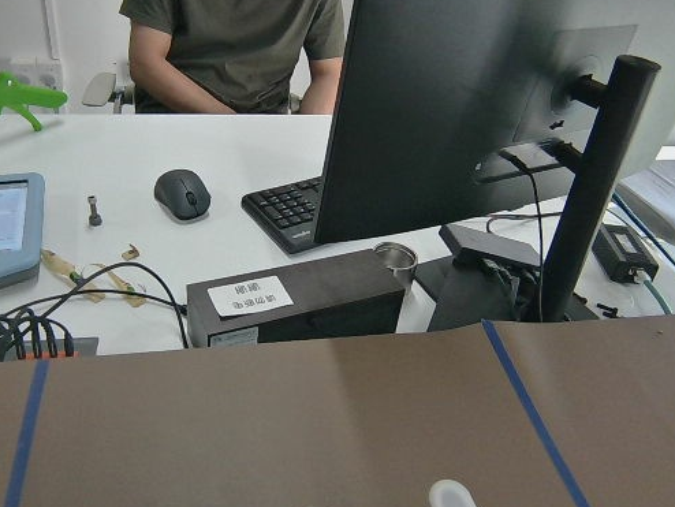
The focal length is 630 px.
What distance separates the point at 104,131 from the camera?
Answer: 104.8 centimeters
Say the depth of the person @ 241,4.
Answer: 138.3 centimeters
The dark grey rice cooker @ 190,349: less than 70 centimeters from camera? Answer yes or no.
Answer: I can't tell, because I don't see any dark grey rice cooker.
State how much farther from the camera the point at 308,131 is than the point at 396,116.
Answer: 56.1 centimeters
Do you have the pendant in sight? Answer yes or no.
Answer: no
